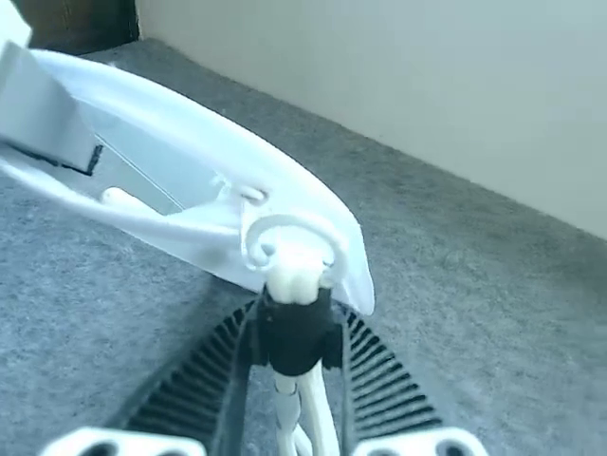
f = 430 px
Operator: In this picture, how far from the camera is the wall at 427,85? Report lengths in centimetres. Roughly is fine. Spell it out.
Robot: forty-five centimetres
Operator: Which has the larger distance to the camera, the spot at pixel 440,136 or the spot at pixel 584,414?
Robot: the spot at pixel 440,136
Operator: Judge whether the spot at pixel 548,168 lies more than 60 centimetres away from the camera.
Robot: no
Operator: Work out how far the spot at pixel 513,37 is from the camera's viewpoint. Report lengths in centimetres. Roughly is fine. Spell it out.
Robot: thirty-eight centimetres
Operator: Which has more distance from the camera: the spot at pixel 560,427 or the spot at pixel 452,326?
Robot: the spot at pixel 452,326
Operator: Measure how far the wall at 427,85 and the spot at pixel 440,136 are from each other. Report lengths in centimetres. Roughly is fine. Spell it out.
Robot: six centimetres
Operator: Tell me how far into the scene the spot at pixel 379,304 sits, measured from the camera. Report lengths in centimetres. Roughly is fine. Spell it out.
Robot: thirty-one centimetres
